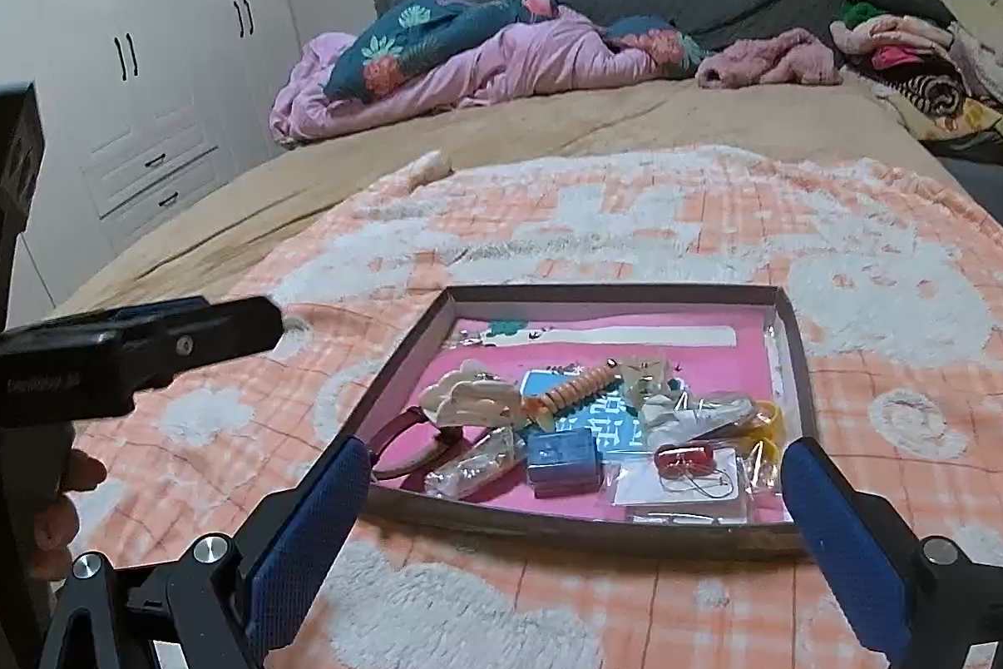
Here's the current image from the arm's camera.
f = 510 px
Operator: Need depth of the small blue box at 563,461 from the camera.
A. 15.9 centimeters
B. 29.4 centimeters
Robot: B
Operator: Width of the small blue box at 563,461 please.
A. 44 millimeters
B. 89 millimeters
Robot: A
